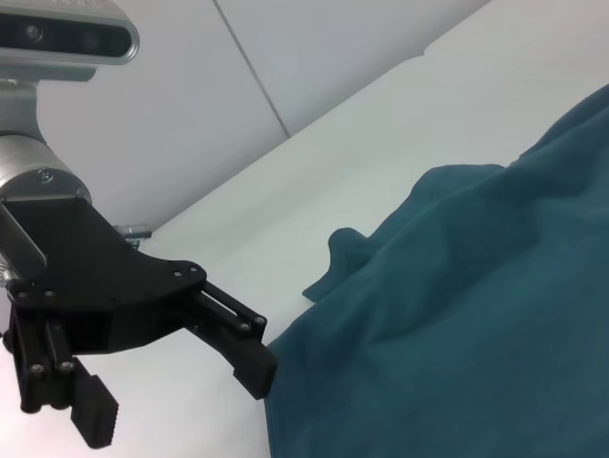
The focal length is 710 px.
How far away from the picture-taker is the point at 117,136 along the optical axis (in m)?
0.797

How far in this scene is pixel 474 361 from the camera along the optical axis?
15.44 inches

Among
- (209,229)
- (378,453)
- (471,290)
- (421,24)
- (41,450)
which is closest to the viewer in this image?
(378,453)

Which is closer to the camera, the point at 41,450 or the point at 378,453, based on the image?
the point at 378,453

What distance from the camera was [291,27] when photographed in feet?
2.704

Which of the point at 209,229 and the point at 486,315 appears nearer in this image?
the point at 486,315

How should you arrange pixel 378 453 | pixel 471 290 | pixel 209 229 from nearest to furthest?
pixel 378 453, pixel 471 290, pixel 209 229

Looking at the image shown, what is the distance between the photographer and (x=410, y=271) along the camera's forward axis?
0.461 m

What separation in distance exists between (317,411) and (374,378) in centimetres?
3.8

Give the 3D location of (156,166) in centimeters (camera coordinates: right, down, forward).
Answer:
(-17.1, -7.3, 82.4)

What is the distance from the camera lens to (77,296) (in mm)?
305

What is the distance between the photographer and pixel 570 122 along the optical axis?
1.728 ft

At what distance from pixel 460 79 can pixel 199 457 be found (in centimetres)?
45.9

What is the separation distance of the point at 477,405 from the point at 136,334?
0.174 meters

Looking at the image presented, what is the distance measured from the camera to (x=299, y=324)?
469mm

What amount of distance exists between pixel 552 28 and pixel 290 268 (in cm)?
36.6

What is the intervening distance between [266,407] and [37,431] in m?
0.244

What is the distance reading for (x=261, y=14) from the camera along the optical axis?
0.809 m

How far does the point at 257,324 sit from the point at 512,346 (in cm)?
14.6

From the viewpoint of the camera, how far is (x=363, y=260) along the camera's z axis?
516mm

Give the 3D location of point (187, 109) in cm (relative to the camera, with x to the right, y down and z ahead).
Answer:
(-13.4, -13.7, 81.6)

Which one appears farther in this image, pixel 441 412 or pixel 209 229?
pixel 209 229

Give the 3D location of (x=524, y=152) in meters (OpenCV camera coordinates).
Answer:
(0.166, -0.058, 0.549)
